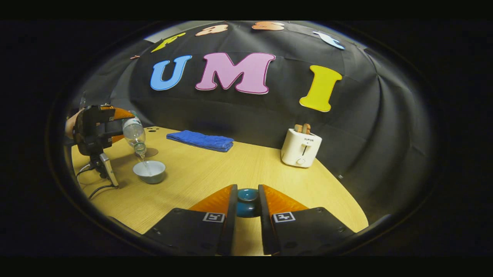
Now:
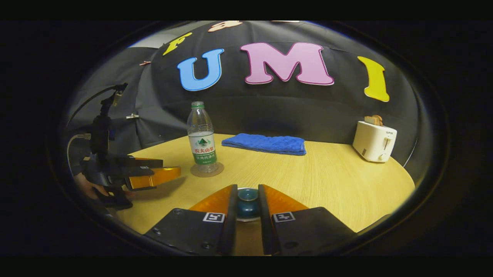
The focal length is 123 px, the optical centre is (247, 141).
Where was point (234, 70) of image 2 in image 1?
[192, 76]
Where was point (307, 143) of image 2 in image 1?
[235, 143]
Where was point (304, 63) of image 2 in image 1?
[247, 73]
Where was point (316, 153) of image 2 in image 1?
[238, 152]
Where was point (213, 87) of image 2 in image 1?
[171, 89]
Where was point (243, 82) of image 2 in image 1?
[194, 87]
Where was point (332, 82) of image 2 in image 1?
[266, 91]
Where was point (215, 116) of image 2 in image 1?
[169, 113]
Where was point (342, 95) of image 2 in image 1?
[274, 103]
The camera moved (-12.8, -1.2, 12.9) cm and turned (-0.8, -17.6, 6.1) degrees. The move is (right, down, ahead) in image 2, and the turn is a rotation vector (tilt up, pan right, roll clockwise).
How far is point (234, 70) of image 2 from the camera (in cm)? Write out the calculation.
In image 1: (192, 76)
Lens distortion: too large to triangulate
Depth ≈ 52.0 cm
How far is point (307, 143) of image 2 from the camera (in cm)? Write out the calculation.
In image 1: (235, 143)
Lens distortion: too large to triangulate
Depth ≈ 53.1 cm
